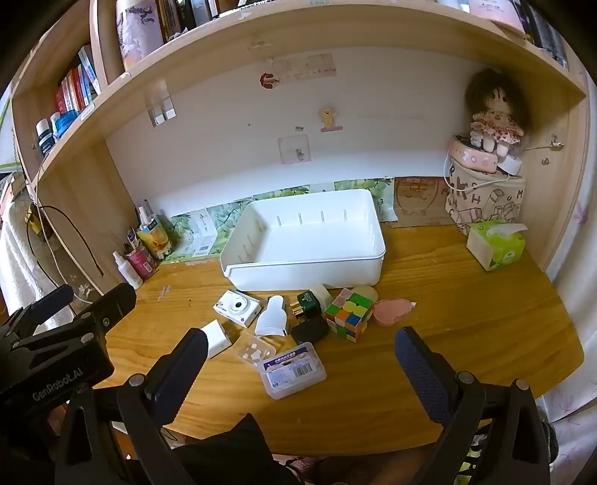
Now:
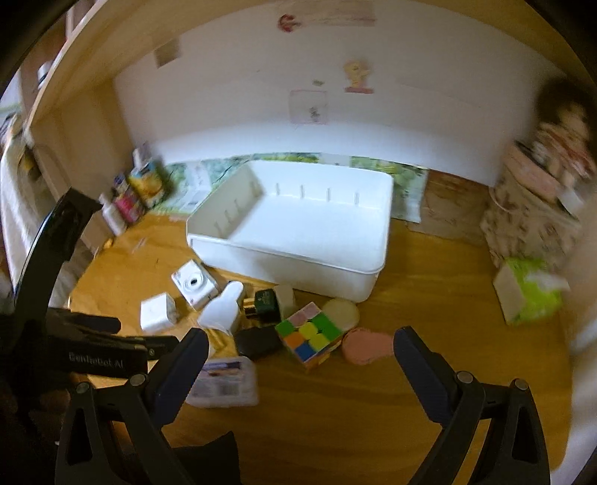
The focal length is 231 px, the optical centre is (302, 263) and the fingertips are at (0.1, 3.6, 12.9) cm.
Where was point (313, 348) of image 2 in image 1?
[358, 316]
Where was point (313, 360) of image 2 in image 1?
[359, 326]
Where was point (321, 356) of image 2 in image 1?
[362, 323]
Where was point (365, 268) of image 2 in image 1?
[373, 254]
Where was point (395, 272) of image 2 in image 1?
[391, 259]
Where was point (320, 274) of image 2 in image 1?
[341, 270]
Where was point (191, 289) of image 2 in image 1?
[238, 311]
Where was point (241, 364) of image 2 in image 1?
[306, 348]
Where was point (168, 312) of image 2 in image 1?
[224, 333]
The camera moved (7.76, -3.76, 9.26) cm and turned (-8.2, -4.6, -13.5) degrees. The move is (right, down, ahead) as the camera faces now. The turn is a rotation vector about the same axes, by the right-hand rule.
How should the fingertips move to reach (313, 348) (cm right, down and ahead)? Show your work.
In image 1: (358, 316)
Lens distortion: small
Without the rotation = (358, 316) rotated by (8.2, 4.6, 13.5) degrees = (366, 297)
Disparity in x = 366 − 313 = 53 px
Pixels from centre = 366 − 302 = 64 px
Depth = (focal length × move right − pixels from centre × move ahead) ÷ disparity = (231 × 7.76 − 64 × 9.26) ÷ 53 = (1792.56 − 592.64) ÷ 53 = 1199.92 ÷ 53 = 22.6 cm
Right of the camera ≈ 1.2 cm
Down from the camera ≈ 8.8 cm
Offset = (right, down, depth) − fingertips = (1.2, 8.8, 22.6) − (0.1, 3.6, 12.9) = (1.1, 5.2, 9.7) cm
Between the fingers? no
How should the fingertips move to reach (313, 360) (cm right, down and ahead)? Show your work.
In image 1: (359, 326)
Lens distortion: small
Without the rotation = (359, 326) rotated by (8.2, 4.6, 13.5) degrees = (364, 306)
Disparity in y = 306 − 360 = -54 px
Pixels from centre = 306 − 263 = 43 px
Depth = (focal length × move down − pixels from centre × move ahead) ÷ disparity = (231 × (-3.76) − 43 × 9.26) ÷ (-54) = (-868.56 − 398.18) ÷ (-54) = -1266.74 ÷ (-54) = 23.5 cm
Right of the camera ≈ 1.2 cm
Down from the camera ≈ 10.6 cm
Offset = (right, down, depth) − fingertips = (1.2, 10.6, 23.5) − (0.1, 3.6, 12.9) = (1.1, 7.0, 10.6) cm
Between the fingers? no
